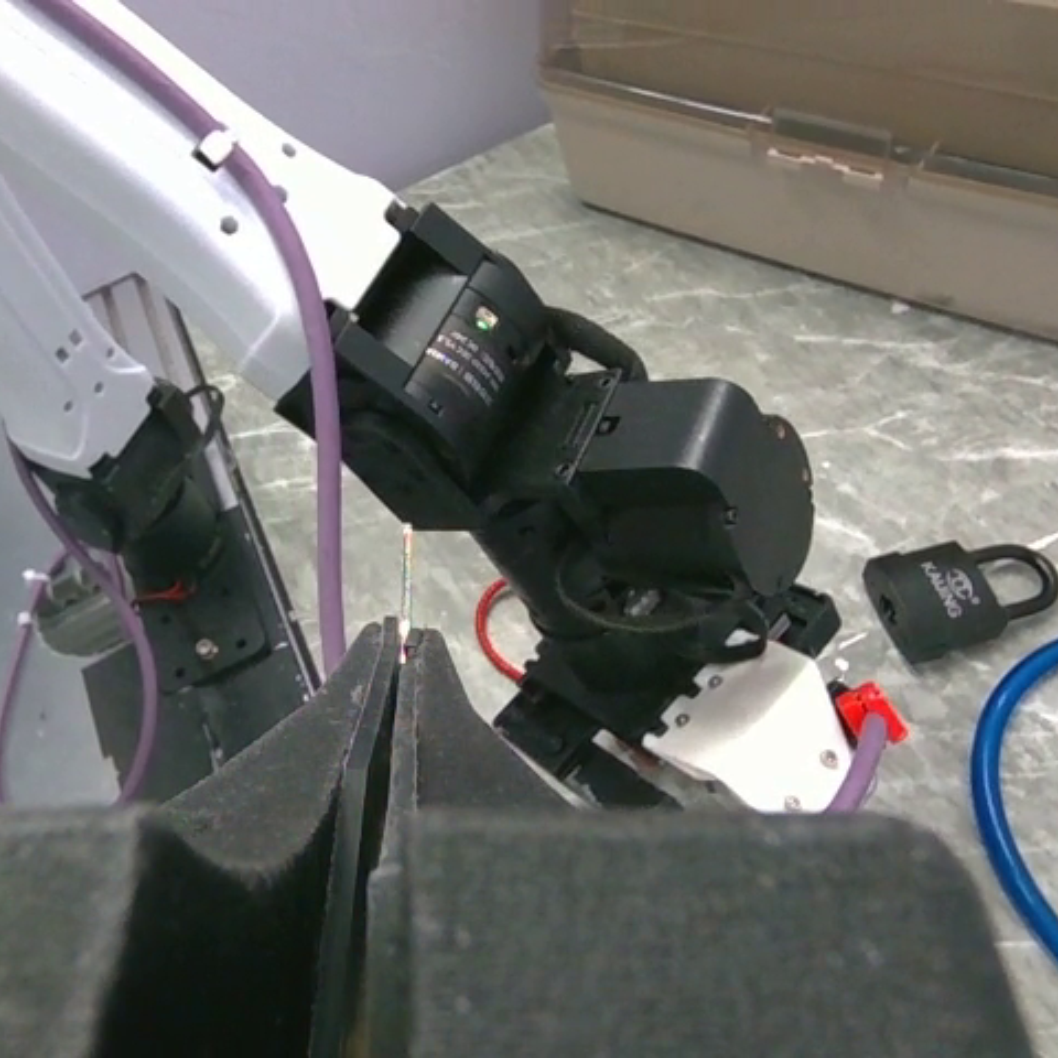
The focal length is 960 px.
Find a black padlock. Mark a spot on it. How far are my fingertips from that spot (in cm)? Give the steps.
Where the fingertips would meet: at (401, 645), depth ≈ 14.9 cm
Black padlock: at (937, 605), depth ≈ 47.6 cm
Forward = object depth - fingertip depth = 47.6 - 14.9 = 32.7 cm
Right of the fingertips ≈ 25.6 cm
Down from the fingertips ≈ 2.1 cm
Distance = √(forward² + right² + down²) = √(32.7² + 25.6² + 2.1²) = 41.6 cm
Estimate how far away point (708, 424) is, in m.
0.270
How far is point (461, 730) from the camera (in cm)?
9.8
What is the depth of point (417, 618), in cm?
56.6
